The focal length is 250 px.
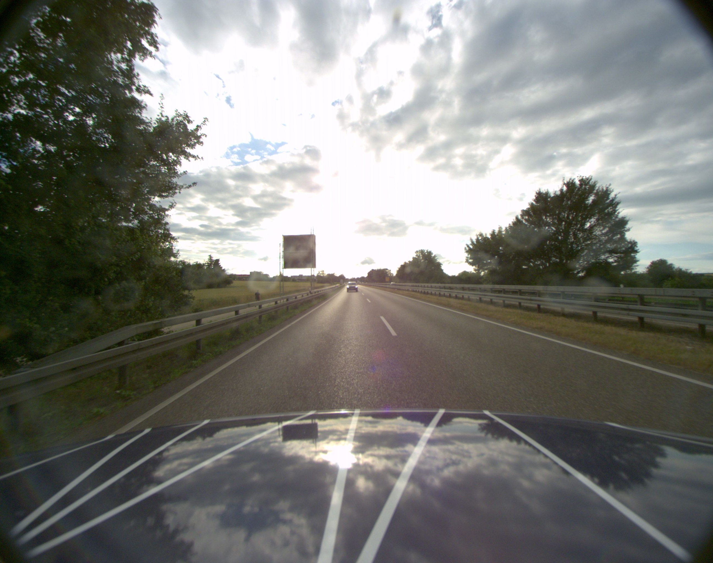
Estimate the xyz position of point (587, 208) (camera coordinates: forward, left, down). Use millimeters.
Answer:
(23212, -21244, -7000)

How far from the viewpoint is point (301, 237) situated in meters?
27.4

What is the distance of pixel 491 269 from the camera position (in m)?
40.9

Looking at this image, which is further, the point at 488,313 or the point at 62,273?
the point at 488,313

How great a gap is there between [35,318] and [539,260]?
33144mm

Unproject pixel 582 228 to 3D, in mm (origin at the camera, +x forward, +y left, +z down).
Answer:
(22336, -20005, -4937)

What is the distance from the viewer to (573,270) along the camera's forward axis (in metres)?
24.1

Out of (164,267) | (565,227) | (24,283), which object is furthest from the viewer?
(565,227)

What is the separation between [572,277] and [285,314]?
2699cm

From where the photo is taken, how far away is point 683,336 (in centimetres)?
656

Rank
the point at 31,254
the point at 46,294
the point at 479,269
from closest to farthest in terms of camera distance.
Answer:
the point at 31,254 → the point at 46,294 → the point at 479,269

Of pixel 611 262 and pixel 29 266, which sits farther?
pixel 611 262

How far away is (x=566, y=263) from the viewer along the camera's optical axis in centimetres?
2500

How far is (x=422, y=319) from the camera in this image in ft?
34.0

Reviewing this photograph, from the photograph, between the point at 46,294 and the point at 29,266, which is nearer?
the point at 29,266

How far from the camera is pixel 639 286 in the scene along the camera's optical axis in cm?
6400

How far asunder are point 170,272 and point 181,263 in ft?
2.73

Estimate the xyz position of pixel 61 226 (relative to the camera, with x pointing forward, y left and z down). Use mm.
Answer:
(4936, 5839, -1139)

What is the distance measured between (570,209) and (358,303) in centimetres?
2162

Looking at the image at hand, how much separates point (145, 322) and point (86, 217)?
284cm

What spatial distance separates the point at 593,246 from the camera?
889 inches

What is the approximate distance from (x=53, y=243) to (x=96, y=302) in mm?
1506

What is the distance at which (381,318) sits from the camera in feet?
36.6
